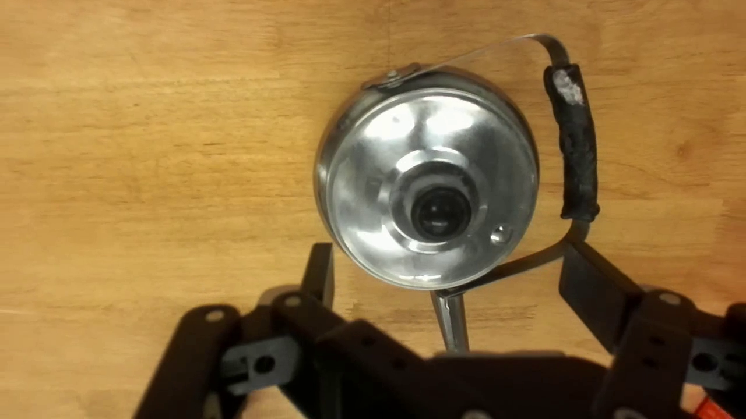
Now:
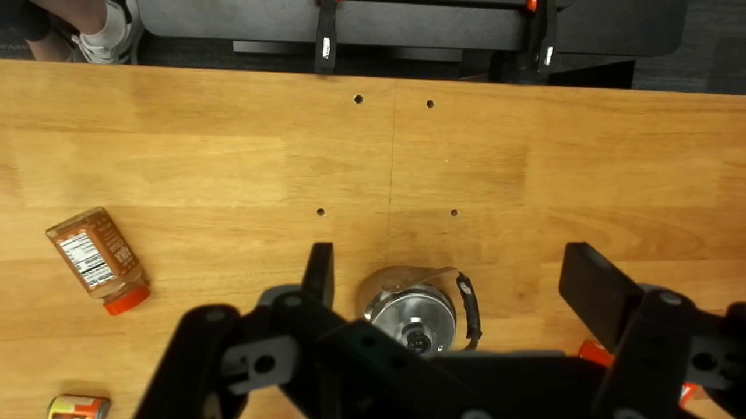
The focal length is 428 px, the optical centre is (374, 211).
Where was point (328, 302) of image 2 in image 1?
on the gripper
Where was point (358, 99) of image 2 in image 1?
out of view
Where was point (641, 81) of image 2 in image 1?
out of view
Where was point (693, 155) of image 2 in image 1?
out of view
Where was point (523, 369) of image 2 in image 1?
on the gripper
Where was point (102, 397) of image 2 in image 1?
out of view
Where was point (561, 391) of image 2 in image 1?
on the gripper
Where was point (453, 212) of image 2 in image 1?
out of view
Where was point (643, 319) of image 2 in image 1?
on the gripper
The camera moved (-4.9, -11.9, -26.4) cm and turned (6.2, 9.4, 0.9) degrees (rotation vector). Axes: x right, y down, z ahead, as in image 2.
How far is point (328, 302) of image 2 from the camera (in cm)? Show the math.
In image 1: it moves with the camera, so can't triangulate
Depth ≈ 13.7 cm
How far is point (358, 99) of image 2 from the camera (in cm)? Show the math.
In image 1: out of view, so can't triangulate
Depth ≈ 47.0 cm
